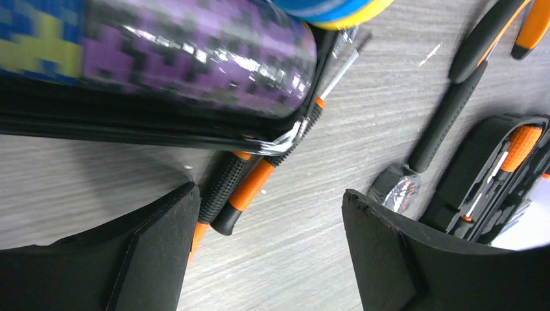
In the frame, are the gripper jaws left or right of the screwdriver at (249, 188)?
A. right
B. left
-> A
Is the direct distance between the orange ribbed handle at (526, 135) and the gripper's fingertips at most 6.8in?
A. No
B. Yes
-> A
Which vertical direction in the frame gets the orange ribbed handle at (526, 135) over to the screwdriver at (249, 188)?
A. up
B. down
-> B
If the orange ribbed handle at (526, 135) were pushed to the screwdriver at (249, 188), would it move closer to the viewer or farther from the viewer?
A. closer
B. farther
-> A
